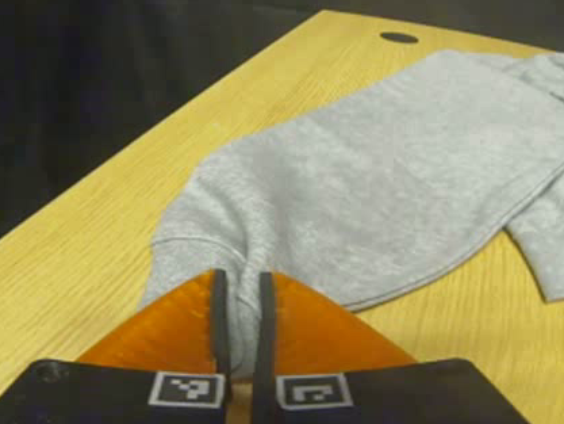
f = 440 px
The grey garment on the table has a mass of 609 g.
Prompt: What's the depth to the spot at pixel (398, 146) in mm? Roughly is fine. Tell me briefly.
Response: Roughly 282 mm.

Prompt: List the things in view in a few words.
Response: Grey garment, wooden table, gripper fingers, dark backdrop

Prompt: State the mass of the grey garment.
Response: The grey garment has a mass of 609 g.

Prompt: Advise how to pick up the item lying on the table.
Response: Pinch a fold of the fabric firmly and lift it slowly so that it doesn't snag or drag.

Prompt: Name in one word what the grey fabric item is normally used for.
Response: Wearing

Prompt: Estimate the camera's range to the spot at pixel (306, 76). Answer in mm. Roughly is fine. Tell me briefly.
Response: Approximately 419 mm.

Prompt: Identify whichever of the sweatshirt seen at (456, 174) and the spot at pixel (92, 381) lies farther from the camera. Tell me briefly.
Response: Probably the sweatshirt seen at (456, 174).

